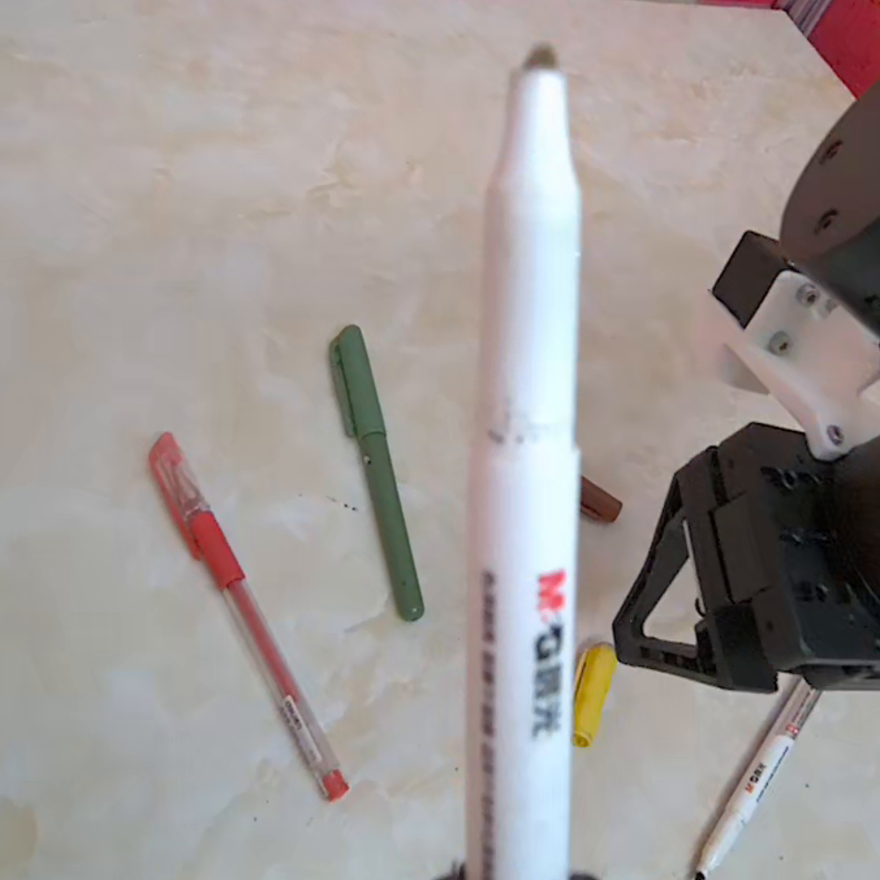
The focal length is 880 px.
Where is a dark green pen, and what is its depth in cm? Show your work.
Pixel: (350, 366)
Endpoints: (341, 331), (413, 619)
Apparent size = √((413 - 341)² + (619 - 331)²) = 297 px
True size ≈ 13.3 cm
Distance from the camera = focal length × true size / apparent size = 880 × 13.3 / 297 = 39.4 cm
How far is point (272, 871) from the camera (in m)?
0.292
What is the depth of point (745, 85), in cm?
72.4
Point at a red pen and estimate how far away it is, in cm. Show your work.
Pixel: (185, 503)
Endpoints: (155, 442), (341, 797)
Apparent size = √((341 - 155)² + (797 - 442)²) = 401 px
True size ≈ 15.1 cm
Distance from the camera = focal length × true size / apparent size = 880 × 15.1 / 401 = 33.1 cm
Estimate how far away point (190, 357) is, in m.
0.389
